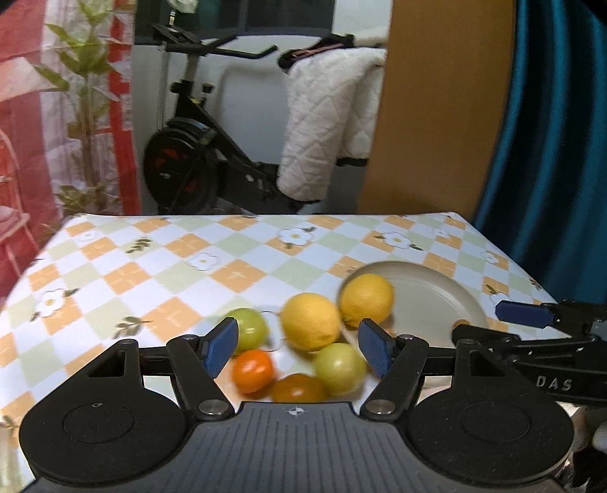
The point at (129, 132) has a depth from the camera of 85 cm.
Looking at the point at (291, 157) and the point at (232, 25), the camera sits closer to the point at (291, 157).
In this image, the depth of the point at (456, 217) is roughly 62 cm.
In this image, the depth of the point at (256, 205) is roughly 114 cm.
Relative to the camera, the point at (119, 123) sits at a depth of 79 cm.
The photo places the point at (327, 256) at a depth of 42 cm.
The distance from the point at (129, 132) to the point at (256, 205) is 60 cm.
